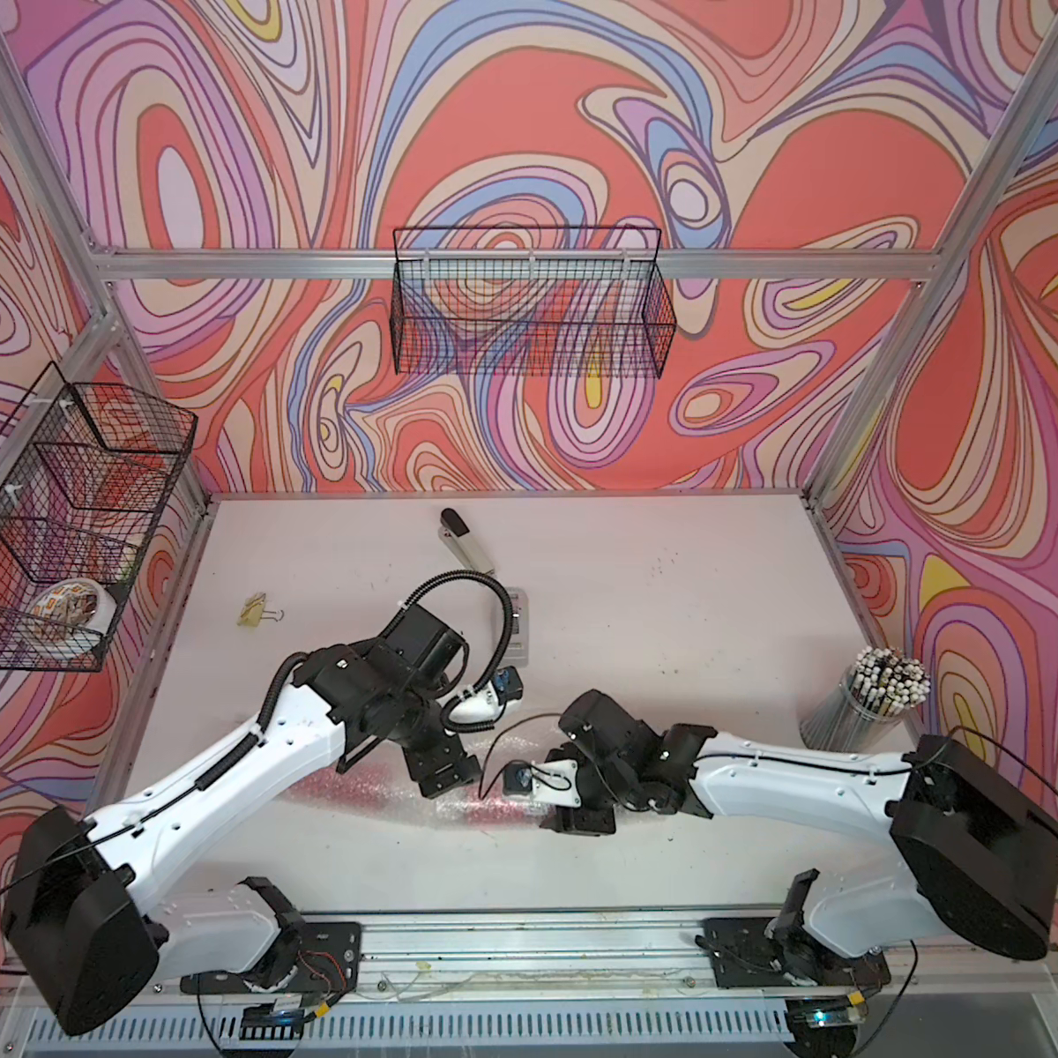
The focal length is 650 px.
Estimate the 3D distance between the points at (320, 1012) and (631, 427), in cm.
97.5
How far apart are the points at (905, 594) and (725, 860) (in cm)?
52.3
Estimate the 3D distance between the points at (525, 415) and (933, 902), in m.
0.882
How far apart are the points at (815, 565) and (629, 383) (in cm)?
45.7
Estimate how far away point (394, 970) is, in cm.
74.1
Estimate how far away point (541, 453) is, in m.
1.200
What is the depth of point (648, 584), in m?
1.089
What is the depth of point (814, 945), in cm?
64.3
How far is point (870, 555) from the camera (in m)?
1.098
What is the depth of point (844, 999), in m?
0.725
